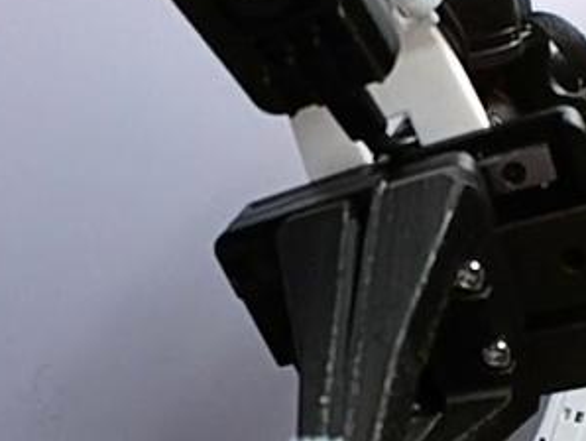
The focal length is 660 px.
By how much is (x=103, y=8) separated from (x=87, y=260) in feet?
0.86

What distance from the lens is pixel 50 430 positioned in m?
0.73

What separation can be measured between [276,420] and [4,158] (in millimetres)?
411

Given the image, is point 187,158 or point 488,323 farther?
point 187,158

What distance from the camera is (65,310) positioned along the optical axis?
27.52 inches

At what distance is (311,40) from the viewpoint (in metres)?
0.13

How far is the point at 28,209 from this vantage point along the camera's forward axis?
0.69 meters

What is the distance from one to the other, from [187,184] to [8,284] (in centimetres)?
24.9

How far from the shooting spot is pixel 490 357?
0.456 feet

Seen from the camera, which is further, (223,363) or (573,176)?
(223,363)

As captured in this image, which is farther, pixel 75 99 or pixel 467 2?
pixel 75 99

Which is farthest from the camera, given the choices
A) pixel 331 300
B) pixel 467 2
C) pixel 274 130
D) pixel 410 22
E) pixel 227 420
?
pixel 227 420

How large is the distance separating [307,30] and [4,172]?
2.095ft

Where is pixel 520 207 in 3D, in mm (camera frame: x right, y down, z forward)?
(54, -4, 153)

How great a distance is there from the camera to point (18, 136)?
672 mm

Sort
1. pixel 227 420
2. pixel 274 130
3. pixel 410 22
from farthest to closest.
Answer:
pixel 227 420, pixel 274 130, pixel 410 22

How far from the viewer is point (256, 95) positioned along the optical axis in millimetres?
141

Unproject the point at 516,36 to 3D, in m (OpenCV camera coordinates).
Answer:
(0.074, -0.063, 0.210)

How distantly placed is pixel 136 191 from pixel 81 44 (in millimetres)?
164

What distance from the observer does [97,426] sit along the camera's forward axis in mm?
720

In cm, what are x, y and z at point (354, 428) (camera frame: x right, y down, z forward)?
(1.0, 3.4, 10.5)

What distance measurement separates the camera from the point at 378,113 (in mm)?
152
